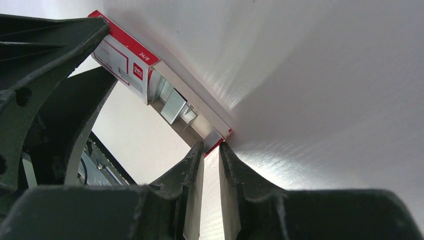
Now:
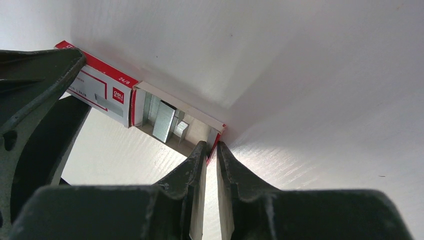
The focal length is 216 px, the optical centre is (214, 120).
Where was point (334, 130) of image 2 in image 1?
[389, 131]
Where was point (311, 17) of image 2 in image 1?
out of view
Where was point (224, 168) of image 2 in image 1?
on the gripper
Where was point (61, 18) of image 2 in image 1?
out of view
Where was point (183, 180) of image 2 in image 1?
on the gripper
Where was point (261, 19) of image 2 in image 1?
out of view
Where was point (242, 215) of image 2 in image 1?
on the gripper
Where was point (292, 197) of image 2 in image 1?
on the gripper
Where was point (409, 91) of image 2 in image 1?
out of view
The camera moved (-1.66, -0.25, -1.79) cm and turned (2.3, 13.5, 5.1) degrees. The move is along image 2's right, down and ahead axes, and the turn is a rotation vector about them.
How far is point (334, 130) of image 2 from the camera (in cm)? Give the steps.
Same point in image 1: (389, 131)
Lens distortion: small
Corrected for the turn = (389, 131) rotated by (-2.3, -13.5, -5.1) degrees = (318, 126)
Shift in x = 318 − 334 = -16 px
Pixels from centre = 318 − 214 = 104 px
Depth = (focal length × move right − pixels from centre × move ahead) ÷ shift = (216 × (-1.66) − 104 × (-1.79)) ÷ (-16) = (-358.56 − (-186.16)) ÷ (-16) = -172.4 ÷ (-16) = 10.8 cm
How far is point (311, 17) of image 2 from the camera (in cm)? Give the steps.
Same point in image 1: out of view, so can't triangulate
Depth by eye ≈ 9.0 cm
